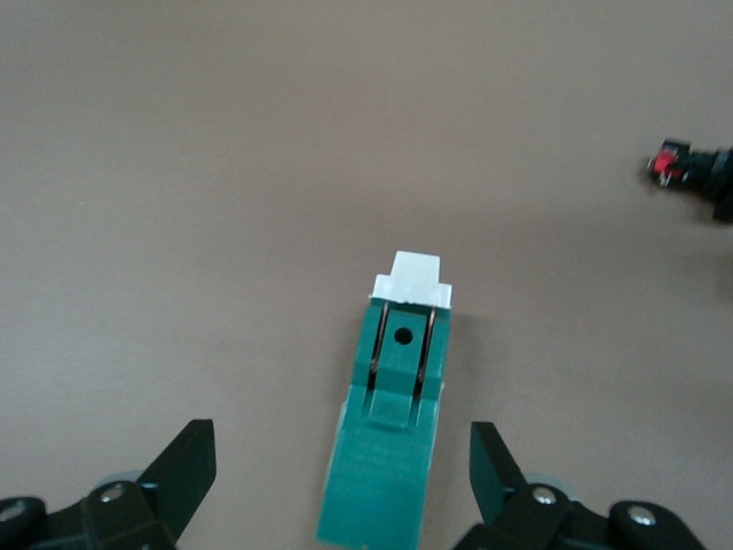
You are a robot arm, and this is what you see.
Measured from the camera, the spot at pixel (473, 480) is 5.7 in away.
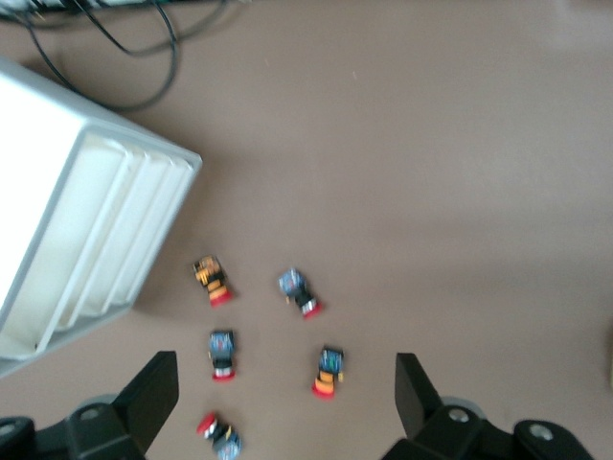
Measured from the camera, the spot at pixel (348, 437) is 24.3 in away.
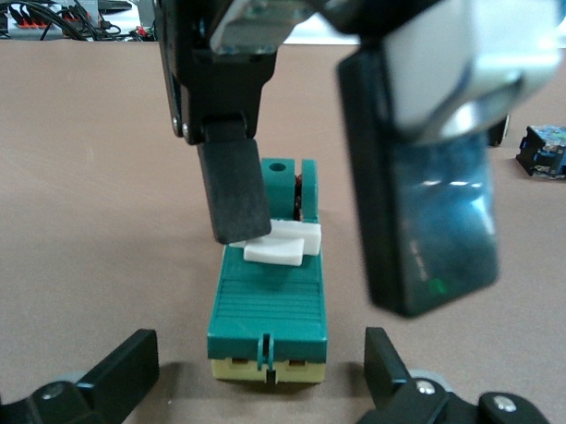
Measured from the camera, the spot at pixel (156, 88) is 16.9 in away.
